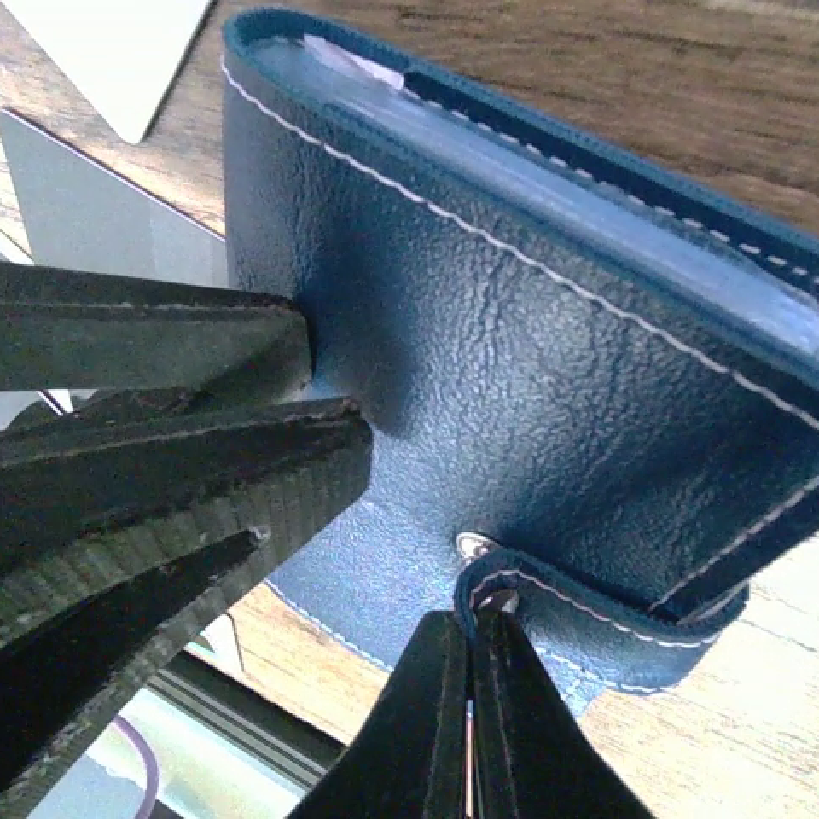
[INFO] the card holder located at [577, 410] sideways distance from gripper: Right 1 centimeter
[INFO] the card holder located at [577, 410] vertical alignment error from the gripper axis, hand camera: Up 4 centimeters
[INFO] the card holder located at [577, 410] distance to camera: 7 centimeters
